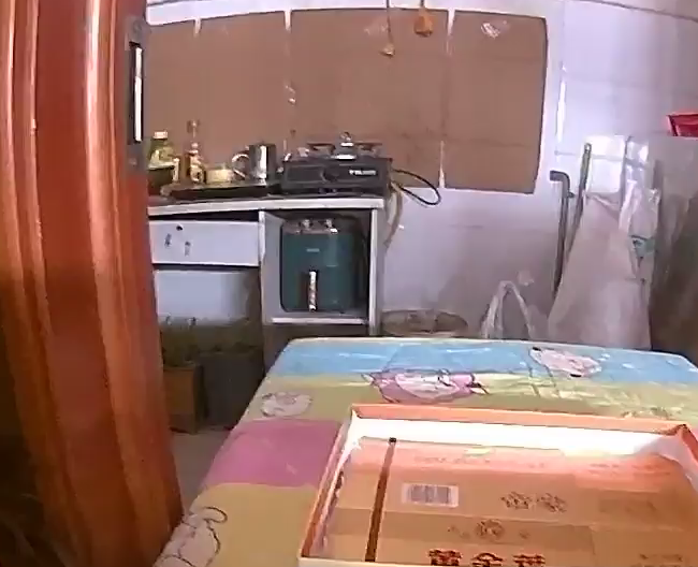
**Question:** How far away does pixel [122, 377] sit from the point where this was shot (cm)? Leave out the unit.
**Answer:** 38.4

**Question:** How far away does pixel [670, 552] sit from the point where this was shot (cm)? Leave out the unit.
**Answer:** 38.0

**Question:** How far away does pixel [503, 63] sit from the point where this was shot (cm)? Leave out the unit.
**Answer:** 222.2

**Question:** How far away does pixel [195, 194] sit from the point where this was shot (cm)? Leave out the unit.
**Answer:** 190.9

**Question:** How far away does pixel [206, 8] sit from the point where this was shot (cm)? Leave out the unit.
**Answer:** 228.8

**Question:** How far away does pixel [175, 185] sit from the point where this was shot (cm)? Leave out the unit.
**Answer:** 199.2

